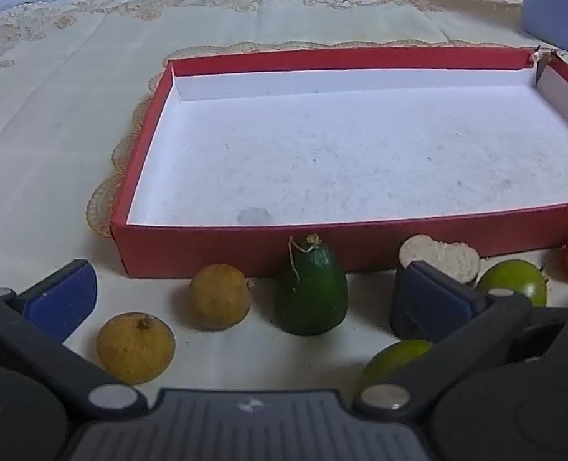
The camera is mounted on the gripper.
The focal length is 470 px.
Of the spot at <481, 337> and the spot at <461, 181>, the one in front from the camera's view is the spot at <481, 337>.
As for the spot at <361, 38> and the spot at <228, 101>, the farther away is the spot at <361, 38>.
The range from the camera to the spot at <331, 50> is 32.4 centimetres.
The camera depth at the spot at <299, 341> is 18.6 centimetres.
From where the picture was taken, the spot at <331, 228> is about 18.6 centimetres away.
